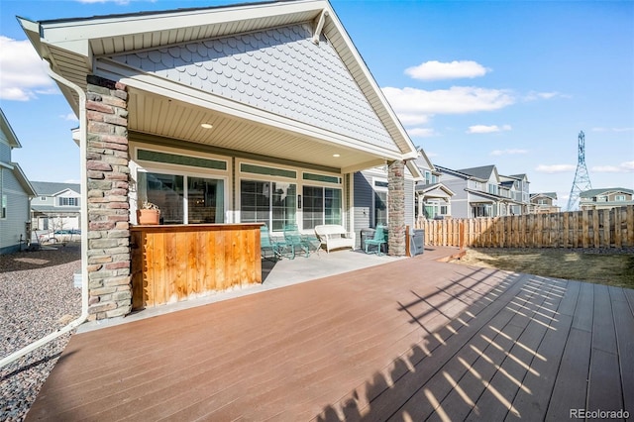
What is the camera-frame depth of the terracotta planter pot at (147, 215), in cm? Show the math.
Opposite edges: (137, 216), (159, 216)
True size across the view: about 31.3 cm
Size in the image = 159 - 137 = 22 px
Focal length: about 260 px
Distance from the camera = focal length * true size / size in the image = 260 * 31.3 / 22 = 369.9 cm
